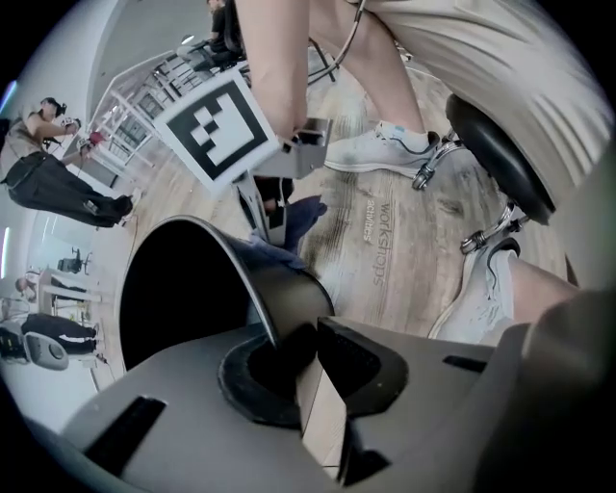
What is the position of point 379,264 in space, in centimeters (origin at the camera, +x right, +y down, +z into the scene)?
(15.3, 4.1, 29.7)

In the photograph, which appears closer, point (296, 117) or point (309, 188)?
point (296, 117)

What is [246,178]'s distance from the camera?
0.110 metres

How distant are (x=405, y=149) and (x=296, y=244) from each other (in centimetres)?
32.7

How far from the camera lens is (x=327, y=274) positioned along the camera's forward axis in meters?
0.314

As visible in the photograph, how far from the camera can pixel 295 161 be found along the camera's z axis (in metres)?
0.122

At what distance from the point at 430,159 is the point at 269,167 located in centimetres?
38.7

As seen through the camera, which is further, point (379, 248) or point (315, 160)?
point (379, 248)

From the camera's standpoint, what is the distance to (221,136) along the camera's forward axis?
74 millimetres

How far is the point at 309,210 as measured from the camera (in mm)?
219

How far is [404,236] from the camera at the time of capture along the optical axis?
301 millimetres

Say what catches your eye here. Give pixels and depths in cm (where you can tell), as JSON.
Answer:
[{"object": "bin", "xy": [280, 288]}, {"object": "cloth", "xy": [302, 217], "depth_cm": 21.7}]

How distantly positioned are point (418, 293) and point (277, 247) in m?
0.300

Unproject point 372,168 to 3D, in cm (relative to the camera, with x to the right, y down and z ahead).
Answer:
(17.3, -21.2, 35.7)

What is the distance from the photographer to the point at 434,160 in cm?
25.5

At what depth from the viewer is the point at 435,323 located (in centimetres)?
23.0

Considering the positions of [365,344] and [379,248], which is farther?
[379,248]

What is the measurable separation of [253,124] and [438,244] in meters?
0.404
